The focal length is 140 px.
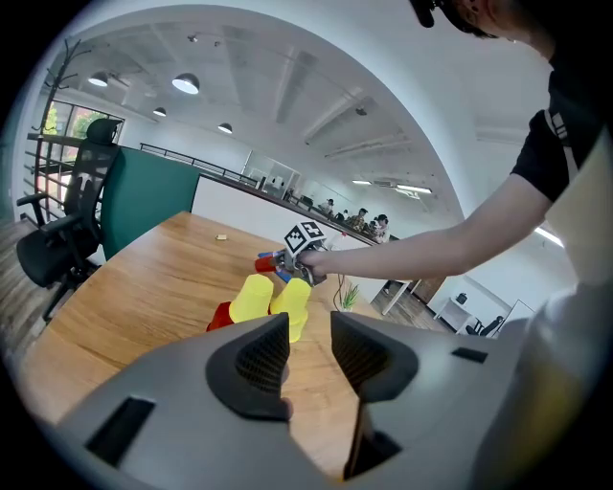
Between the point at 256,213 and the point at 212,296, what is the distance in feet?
1.761

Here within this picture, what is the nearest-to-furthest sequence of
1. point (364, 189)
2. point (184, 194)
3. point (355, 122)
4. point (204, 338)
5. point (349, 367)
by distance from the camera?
point (204, 338) < point (349, 367) < point (184, 194) < point (355, 122) < point (364, 189)

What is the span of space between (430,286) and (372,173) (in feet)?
14.232

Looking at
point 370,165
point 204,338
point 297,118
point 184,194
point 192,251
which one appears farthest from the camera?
point 370,165

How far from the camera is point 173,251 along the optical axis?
366 mm

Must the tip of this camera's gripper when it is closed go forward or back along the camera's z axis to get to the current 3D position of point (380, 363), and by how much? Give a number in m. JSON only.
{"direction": "back", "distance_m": 0.059}

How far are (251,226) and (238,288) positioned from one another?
47.1 cm

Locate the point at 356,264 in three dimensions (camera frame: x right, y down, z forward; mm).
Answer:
(110, 43, 308)

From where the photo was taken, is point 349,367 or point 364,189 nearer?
point 349,367

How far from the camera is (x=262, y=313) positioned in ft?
0.740

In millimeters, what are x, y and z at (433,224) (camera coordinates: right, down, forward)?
(4030, -658, 3724)

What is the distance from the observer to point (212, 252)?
47.4 centimetres

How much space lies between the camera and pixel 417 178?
132.54 inches

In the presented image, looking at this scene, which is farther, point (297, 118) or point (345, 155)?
point (345, 155)

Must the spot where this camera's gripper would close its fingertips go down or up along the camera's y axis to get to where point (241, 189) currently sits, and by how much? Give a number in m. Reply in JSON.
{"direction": "up", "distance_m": 0.338}

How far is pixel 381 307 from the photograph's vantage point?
97.19 inches

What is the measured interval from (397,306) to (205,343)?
12.095 ft

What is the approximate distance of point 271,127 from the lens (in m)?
4.235

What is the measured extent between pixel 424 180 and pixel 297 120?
4.239 metres

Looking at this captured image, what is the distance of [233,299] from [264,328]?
0.338m

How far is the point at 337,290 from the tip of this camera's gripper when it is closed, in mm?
604

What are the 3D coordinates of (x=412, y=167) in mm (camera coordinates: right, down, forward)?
(2872, -2102, 3151)

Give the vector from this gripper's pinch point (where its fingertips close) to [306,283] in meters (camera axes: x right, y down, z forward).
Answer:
(-0.009, 0.022, 0.165)

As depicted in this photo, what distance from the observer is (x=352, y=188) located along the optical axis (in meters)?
5.721

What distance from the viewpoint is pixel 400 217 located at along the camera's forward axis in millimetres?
4657

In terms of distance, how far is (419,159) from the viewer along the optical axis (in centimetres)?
267.0
